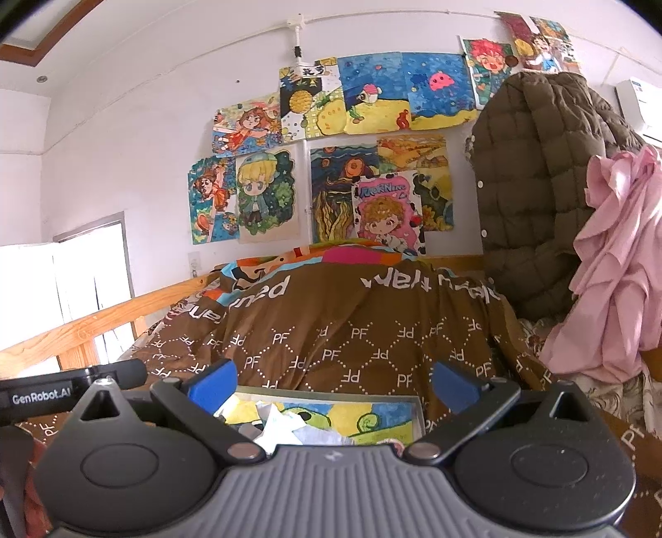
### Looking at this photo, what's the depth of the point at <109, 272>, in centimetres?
147.7 centimetres

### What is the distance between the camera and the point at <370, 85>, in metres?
1.023 metres

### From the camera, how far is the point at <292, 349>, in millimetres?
622 millimetres

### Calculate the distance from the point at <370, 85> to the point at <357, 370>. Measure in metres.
1.061 metres

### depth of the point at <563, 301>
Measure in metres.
0.552 metres

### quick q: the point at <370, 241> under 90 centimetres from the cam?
no

